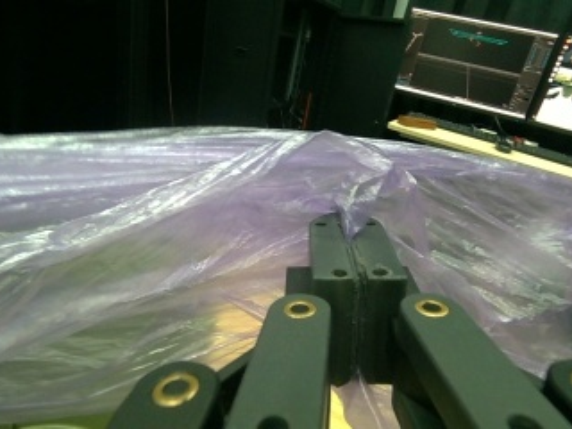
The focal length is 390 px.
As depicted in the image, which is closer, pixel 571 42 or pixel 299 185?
pixel 299 185

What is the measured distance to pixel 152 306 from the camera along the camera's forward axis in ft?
0.469

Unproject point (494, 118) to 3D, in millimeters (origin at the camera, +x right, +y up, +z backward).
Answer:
(904, 415, -1629)

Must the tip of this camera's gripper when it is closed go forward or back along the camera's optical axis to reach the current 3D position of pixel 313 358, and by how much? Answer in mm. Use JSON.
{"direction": "back", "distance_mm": 53}

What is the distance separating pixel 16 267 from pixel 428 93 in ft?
5.911

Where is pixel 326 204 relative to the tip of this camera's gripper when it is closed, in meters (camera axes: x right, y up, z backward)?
(-0.001, 0.010, -0.027)

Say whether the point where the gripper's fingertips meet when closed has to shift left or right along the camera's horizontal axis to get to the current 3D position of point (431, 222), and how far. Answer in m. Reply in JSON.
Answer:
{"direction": "right", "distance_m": 0.045}

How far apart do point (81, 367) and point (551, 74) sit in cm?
190.9

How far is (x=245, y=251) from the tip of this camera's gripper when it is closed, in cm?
4.7

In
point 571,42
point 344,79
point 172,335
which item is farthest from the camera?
point 344,79

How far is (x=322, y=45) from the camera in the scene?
6.555ft

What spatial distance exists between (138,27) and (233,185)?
148.6 cm

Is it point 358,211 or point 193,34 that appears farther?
point 193,34

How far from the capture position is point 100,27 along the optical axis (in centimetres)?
136.9

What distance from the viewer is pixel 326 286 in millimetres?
80

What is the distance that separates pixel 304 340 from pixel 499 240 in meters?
0.129

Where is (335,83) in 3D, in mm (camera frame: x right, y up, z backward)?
(250, 660, -1938)

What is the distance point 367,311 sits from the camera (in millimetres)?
81

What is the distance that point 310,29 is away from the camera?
198.2 centimetres

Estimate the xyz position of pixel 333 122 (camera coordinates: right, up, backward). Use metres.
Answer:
(0.241, 0.462, -1.941)

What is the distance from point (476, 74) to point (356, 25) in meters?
0.611

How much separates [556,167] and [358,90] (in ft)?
2.886

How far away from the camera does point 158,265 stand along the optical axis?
0.143m

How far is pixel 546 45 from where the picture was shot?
1504 mm

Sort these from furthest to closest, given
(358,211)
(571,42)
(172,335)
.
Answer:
(571,42) → (172,335) → (358,211)

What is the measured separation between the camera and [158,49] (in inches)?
58.11

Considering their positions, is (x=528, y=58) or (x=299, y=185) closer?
(x=299, y=185)
